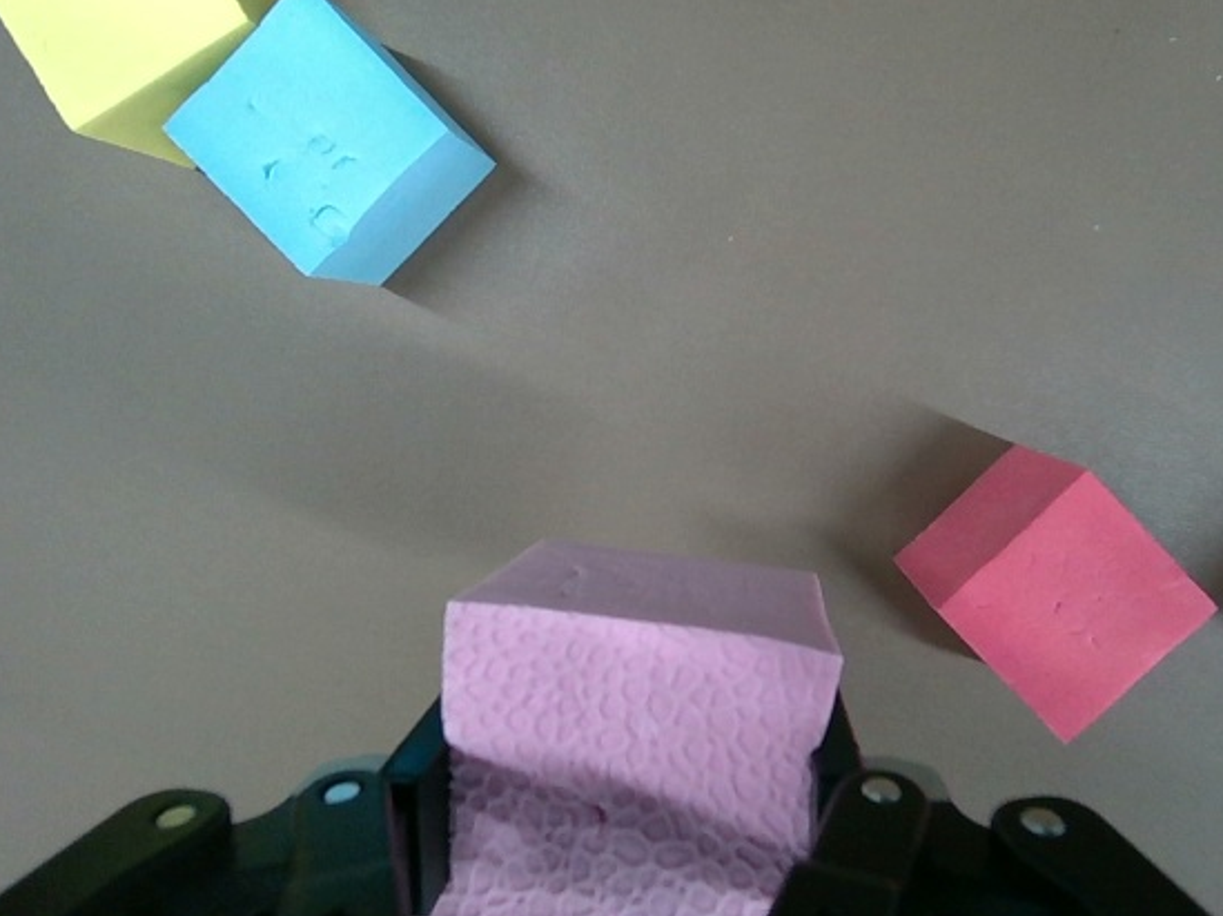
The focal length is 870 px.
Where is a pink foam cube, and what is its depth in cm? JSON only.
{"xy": [636, 700], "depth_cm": 11.9}
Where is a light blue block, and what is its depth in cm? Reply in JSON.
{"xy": [310, 128], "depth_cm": 24.7}
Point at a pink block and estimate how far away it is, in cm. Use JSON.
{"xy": [1036, 567], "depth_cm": 25.5}
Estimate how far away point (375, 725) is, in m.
0.328
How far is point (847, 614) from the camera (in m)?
0.320
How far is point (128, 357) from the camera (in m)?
0.315
